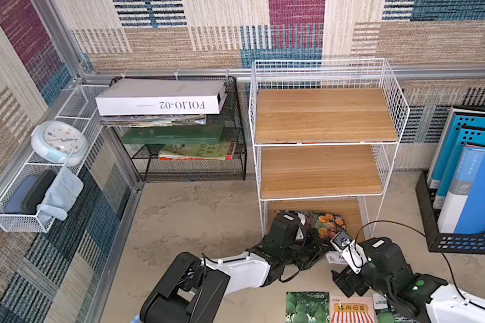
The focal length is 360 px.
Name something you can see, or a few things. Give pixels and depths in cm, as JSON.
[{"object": "white round clock", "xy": [59, 142], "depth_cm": 76.0}, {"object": "green book in tray", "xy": [210, 134], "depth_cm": 103.3}, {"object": "dark blue case", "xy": [30, 191], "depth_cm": 66.5}, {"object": "red green book", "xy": [213, 151], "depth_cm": 102.8}, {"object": "white folio box", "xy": [170, 97], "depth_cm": 80.7}]
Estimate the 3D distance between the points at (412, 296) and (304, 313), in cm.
36.1
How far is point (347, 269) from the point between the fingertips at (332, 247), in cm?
17.1
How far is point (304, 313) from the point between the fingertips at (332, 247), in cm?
18.7
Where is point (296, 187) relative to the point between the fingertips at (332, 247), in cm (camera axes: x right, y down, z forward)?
-9.8, -15.5, -7.6
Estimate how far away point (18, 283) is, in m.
0.738
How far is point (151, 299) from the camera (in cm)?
53.8
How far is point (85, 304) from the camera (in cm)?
96.9
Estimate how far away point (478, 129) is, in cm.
89.8
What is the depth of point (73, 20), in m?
0.853
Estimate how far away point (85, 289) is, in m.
0.969
